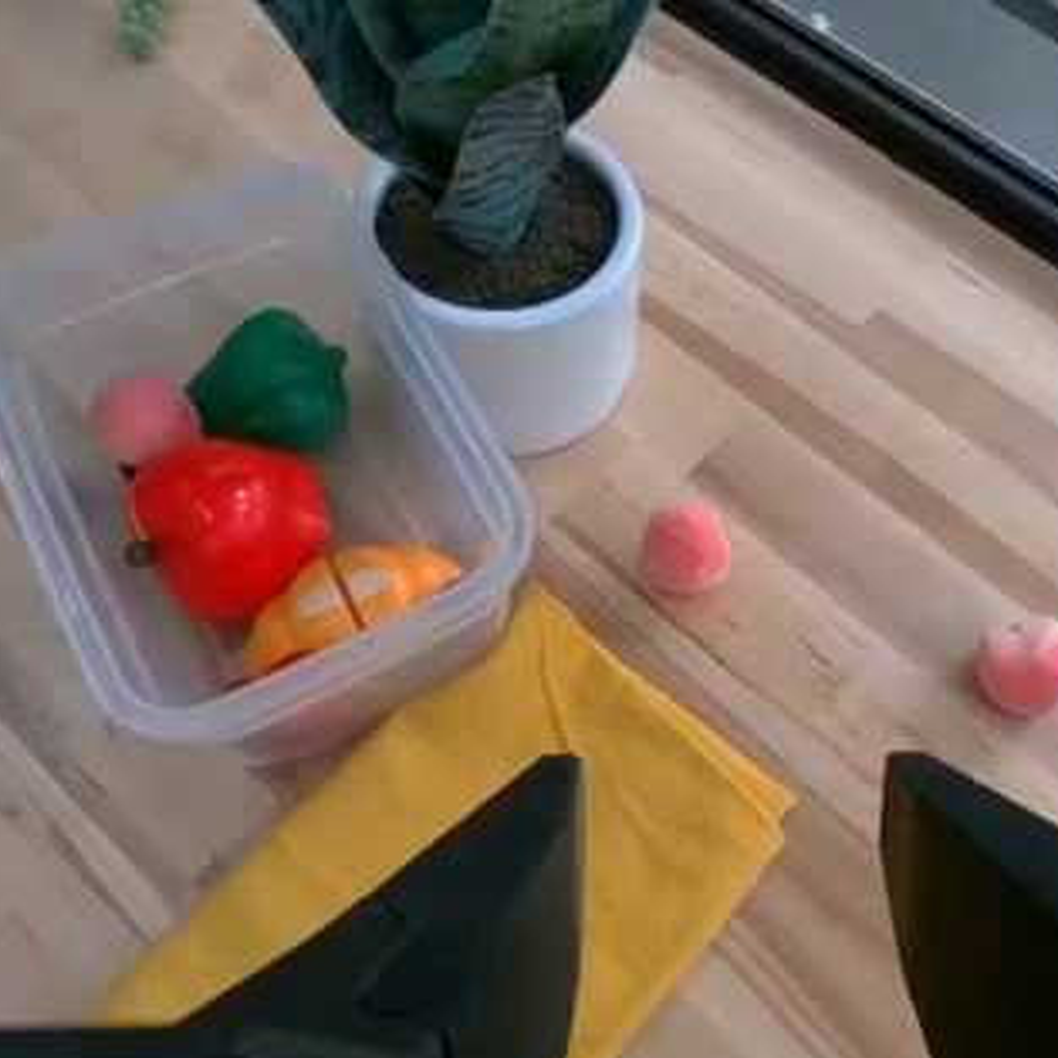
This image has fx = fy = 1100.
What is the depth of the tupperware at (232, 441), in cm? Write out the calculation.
Actual size ≈ 17.4 cm
Endpoints: (118, 213), (371, 718)
Size in pixels = √((371 − 118)² + (718 − 213)²) = 565 px
Distance from the camera = focal length × actual size ÷ size in pixels = 1100 × 17.4 ÷ 565 = 33.9 cm
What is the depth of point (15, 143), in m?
0.459
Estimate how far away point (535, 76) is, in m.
0.283
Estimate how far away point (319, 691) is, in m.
0.288
